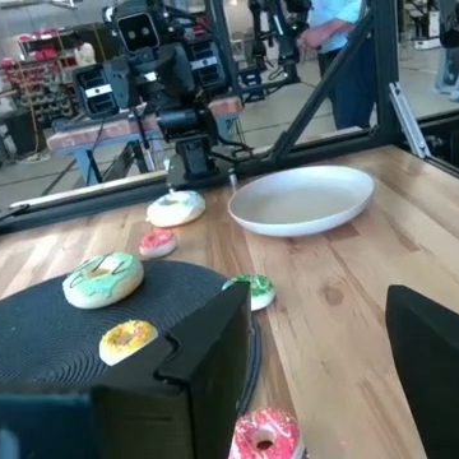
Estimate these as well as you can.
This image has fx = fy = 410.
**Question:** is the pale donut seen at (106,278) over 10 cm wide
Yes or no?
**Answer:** No

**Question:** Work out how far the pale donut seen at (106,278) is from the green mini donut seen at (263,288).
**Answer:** Just about 17.5 cm.

